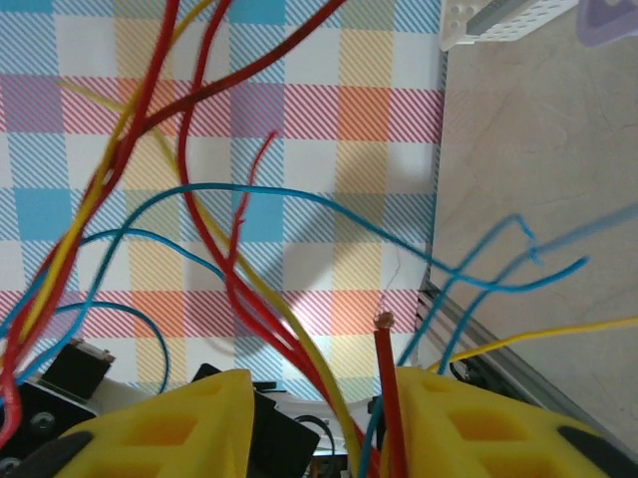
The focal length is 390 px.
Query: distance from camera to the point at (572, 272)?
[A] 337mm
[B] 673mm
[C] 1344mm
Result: [A] 337mm
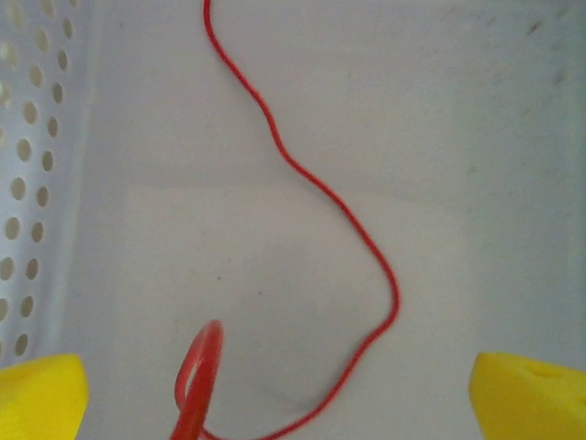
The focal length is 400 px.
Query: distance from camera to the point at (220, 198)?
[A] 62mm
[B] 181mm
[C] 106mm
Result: [B] 181mm
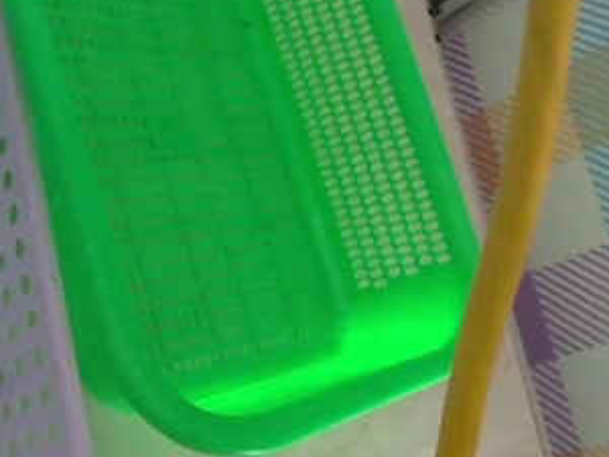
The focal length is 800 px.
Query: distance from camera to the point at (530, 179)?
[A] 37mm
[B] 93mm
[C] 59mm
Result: [C] 59mm
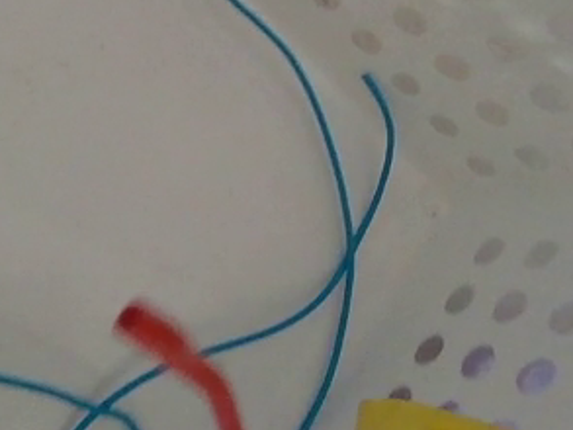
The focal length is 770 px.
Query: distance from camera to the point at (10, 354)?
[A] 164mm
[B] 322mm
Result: [A] 164mm
